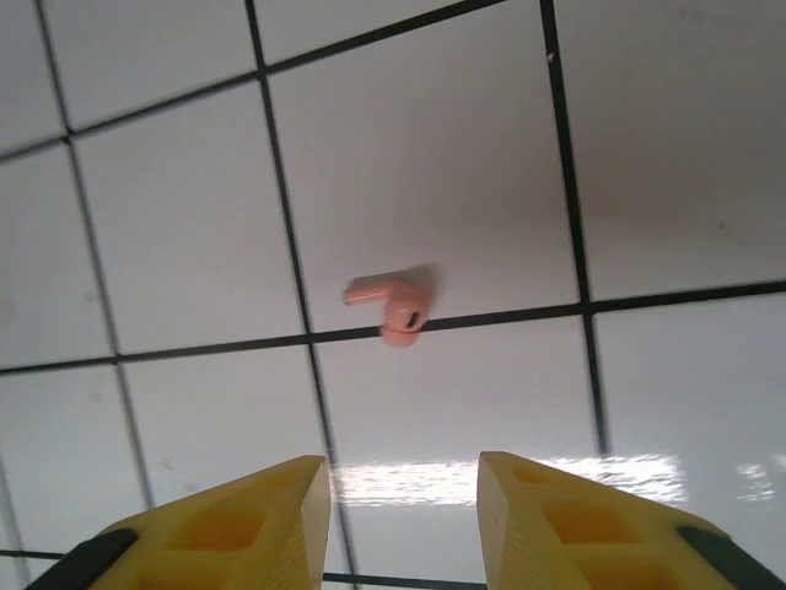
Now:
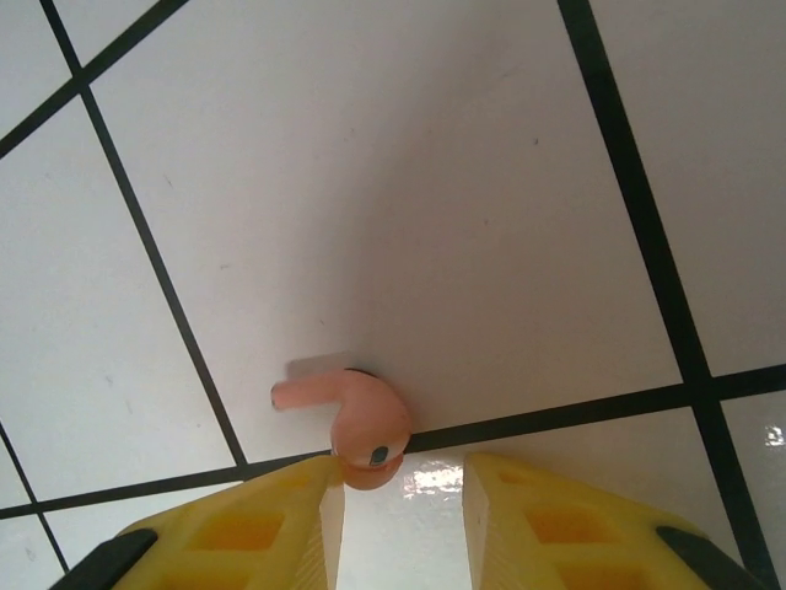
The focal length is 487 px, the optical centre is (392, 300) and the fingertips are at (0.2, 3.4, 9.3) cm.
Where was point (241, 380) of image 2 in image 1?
[326, 279]
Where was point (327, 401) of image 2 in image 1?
[383, 295]
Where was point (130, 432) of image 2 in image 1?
[225, 307]
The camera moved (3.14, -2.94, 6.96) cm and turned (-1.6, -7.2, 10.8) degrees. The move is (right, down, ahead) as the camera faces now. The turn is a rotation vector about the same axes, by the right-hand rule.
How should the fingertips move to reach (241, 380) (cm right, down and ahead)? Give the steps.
Same point in image 1: (326, 279)
Lens distortion: small
With the camera's turn undone = (326, 279) rotated by (1.6, 7.2, -10.8) degrees = (383, 273)
Parallax in x = 383 - 241 = 142 px
Pixels from centre = 383 - 392 = -9 px
Depth = (focal length * move right - pixels from centre * move ahead) / parallax = (487 * 3.14 - (-9) * 6.96) / 142 = (1529.18 - (-62.64)) / 142 = 1591.82 / 142 = 11.2 cm
Right of the camera = (x - centre x) * depth / focal length = (241 - 392) * 11.2 / 487 = -3.5 cm
Down from the camera = (y - centre y) * depth / focal length = (380 - 300) * 11.2 / 487 = 1.8 cm
Offset = (right, down, depth) - fingertips = (-3.5, 1.8, 11.2) - (0.2, 3.4, 9.3) = (-3.7, -1.6, 1.9) cm
Is that point where the fingertips would close? no
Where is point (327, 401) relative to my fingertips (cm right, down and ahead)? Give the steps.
Same point in image 1: (383, 295)
Lens distortion: small
With the camera's turn undone = (383, 295) rotated by (1.6, 7.2, -10.8) degrees = (442, 277)
Parallax in y = 277 - 401 = -124 px
Pixels from centre = 277 - 300 = -23 px
Depth = (focal length * move down - pixels from centre * move ahead) / parallax = (487 * (-2.94) - (-23) * 6.96) / (-124) = (-1431.78 - (-160.08)) / (-124) = -1271.7 / (-124) = 10.3 cm
Right of the camera = (x - centre x) * depth / focal length = (327 - 392) * 10.3 / 487 = -1.4 cm
Down from the camera = (y - centre y) * depth / focal length = (401 - 300) * 10.3 / 487 = 2.1 cm
Offset = (right, down, depth) - fingertips = (-1.4, 2.1, 10.3) - (0.2, 3.4, 9.3) = (-1.6, -1.3, 1.0) cm
Is that point where the fingertips would close? maybe
